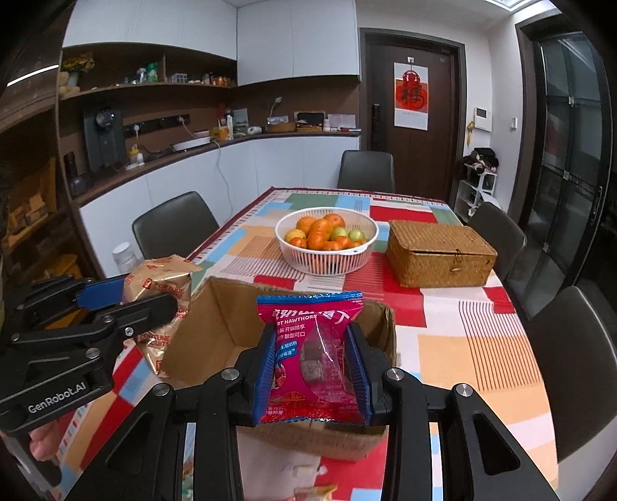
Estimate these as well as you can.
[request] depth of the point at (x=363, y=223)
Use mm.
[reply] 642 mm.
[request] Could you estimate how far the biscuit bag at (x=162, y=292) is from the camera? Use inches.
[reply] 4.8 in.
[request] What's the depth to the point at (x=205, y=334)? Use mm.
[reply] 290 mm.
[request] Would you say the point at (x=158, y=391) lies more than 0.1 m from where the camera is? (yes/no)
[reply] No.
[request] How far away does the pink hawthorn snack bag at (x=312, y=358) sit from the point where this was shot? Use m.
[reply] 0.104 m.
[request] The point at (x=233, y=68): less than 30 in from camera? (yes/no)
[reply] No.
